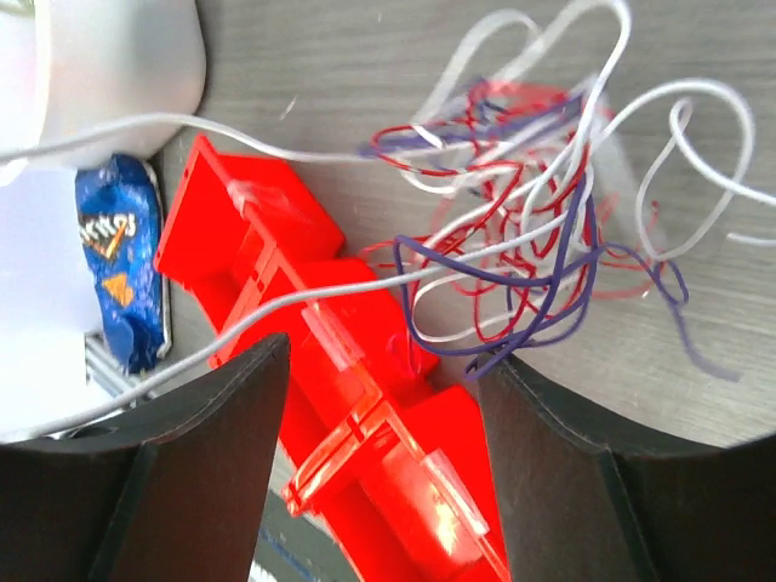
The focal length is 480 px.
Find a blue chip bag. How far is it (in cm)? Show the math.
Pixel: (117, 194)
Opposite edges: (112, 156), (140, 371)
Size in pixels = √((140 − 112)² + (371 − 156)²) = 217 px
True size ≈ 25.2 cm
Distance = focal length × true size / size in pixels = 480 × 25.2 / 217 = 55.7 cm
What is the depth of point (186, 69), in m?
0.440
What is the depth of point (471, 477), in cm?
25.6
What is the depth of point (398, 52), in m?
0.320
